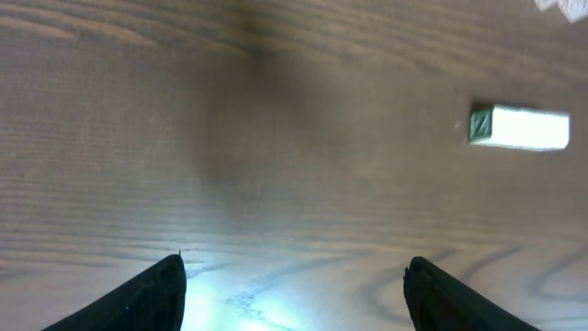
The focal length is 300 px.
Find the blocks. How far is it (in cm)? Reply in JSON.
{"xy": [519, 128], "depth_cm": 28.3}
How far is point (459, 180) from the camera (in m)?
0.30
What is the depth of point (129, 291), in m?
0.07
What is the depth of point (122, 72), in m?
0.24
